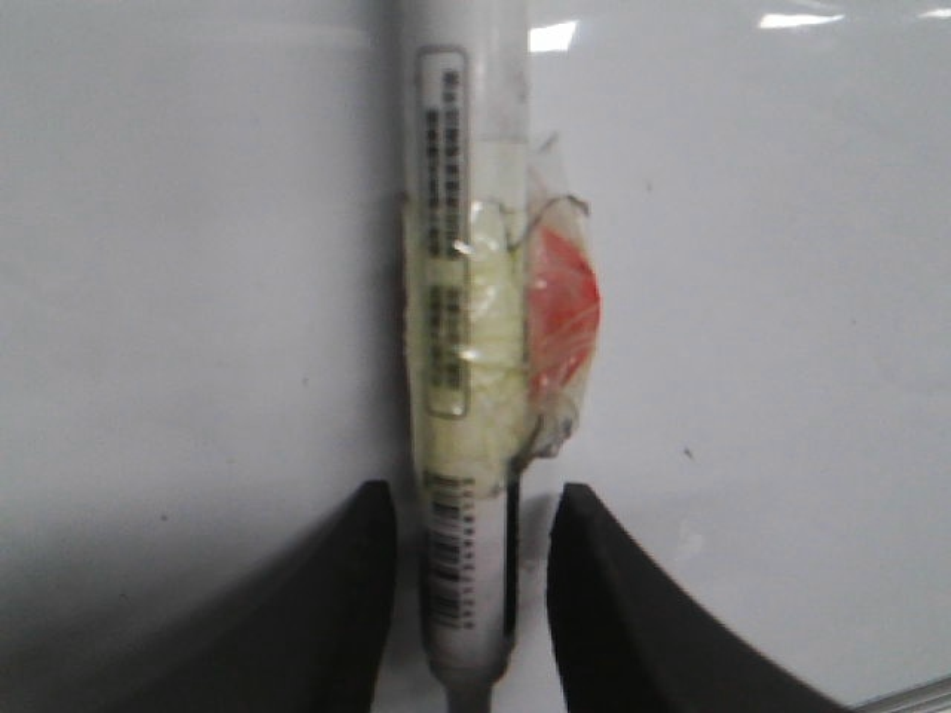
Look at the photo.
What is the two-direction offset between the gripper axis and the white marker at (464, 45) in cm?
left by 0.1 centimetres / up by 7.2 centimetres
